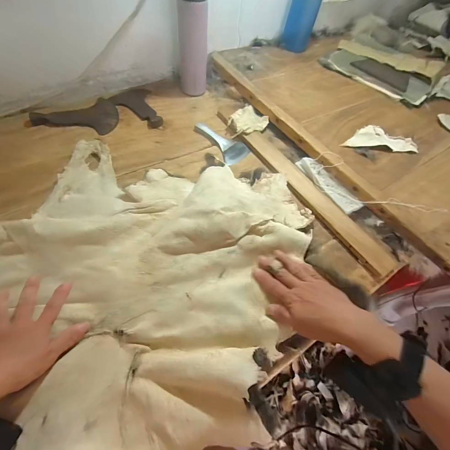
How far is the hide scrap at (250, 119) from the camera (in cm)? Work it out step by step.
Edges: (227, 124), (268, 116)
Physical size ≈ 9.8 cm
Size in pixels = √((268 − 227)² + (124 − 116)²) = 42 px
Focal length ≈ 260 px
Depth = focal length × physical size ÷ size in pixels = 260 × 9.8 ÷ 42 = 60.7 cm
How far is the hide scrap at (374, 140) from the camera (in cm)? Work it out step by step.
Edges: (340, 144), (418, 152)
Physical size ≈ 17.3 cm
Size in pixels = √((418 − 340)² + (152 − 144)²) = 78 px
Depth = focal length × physical size ÷ size in pixels = 260 × 17.3 ÷ 78 = 57.7 cm
